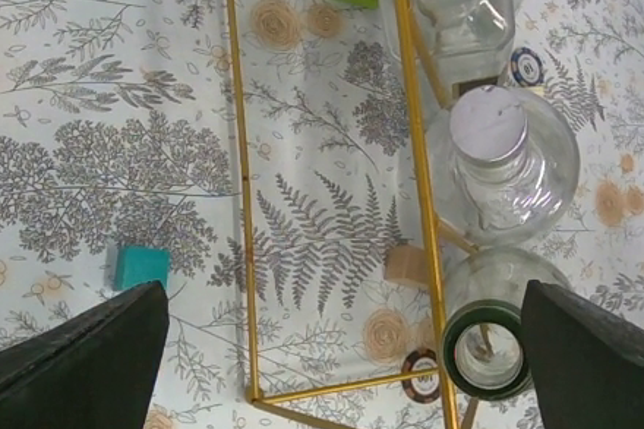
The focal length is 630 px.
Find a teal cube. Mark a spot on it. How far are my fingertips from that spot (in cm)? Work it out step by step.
Where the fingertips would meet: pixel (345, 294), depth ≈ 14.9 cm
Teal cube: pixel (138, 262), depth ≈ 35.3 cm
Forward = object depth − fingertip depth = 35.3 − 14.9 = 20.4 cm
Right of the fingertips ≈ -11.9 cm
Down from the fingertips ≈ 0.8 cm
Straight-line distance = √(forward² + right² + down²) = √(20.4² + (-11.9)² + 0.8²) = 23.6 cm
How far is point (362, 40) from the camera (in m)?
0.489
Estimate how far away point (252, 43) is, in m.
0.439
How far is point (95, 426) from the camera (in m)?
0.106
